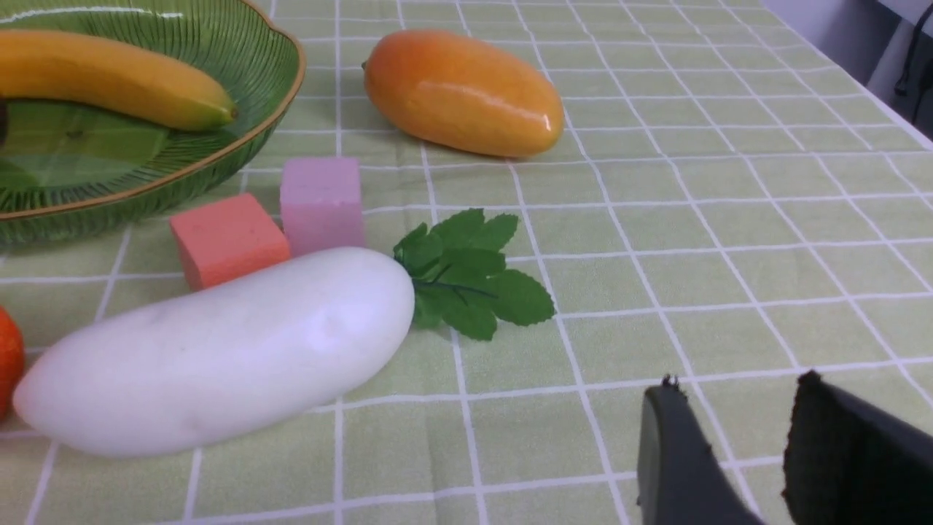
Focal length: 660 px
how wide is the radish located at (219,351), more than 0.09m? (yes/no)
no
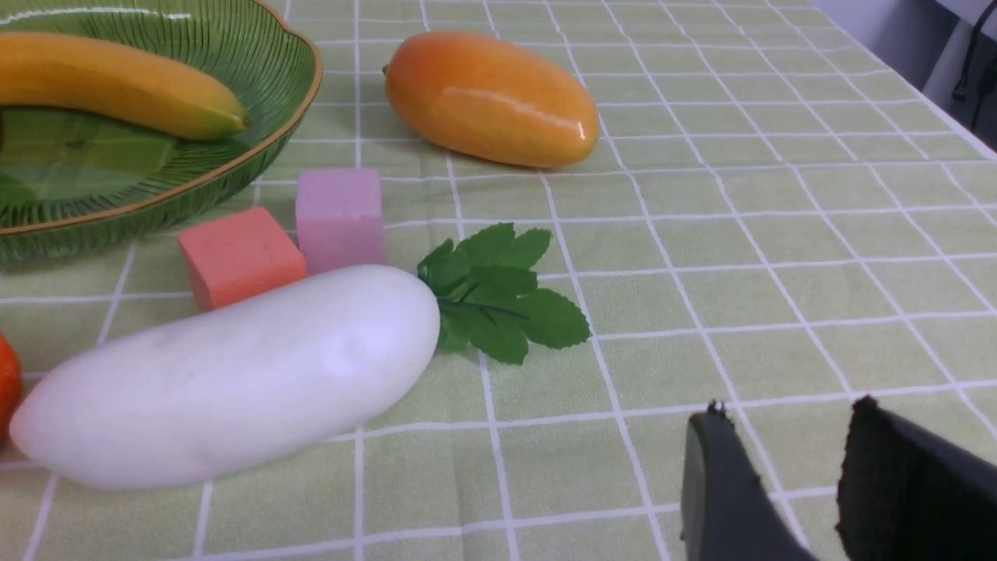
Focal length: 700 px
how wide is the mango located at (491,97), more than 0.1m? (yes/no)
no
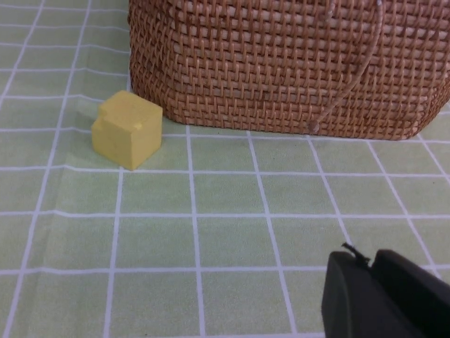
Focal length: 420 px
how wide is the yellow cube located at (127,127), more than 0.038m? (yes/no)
yes
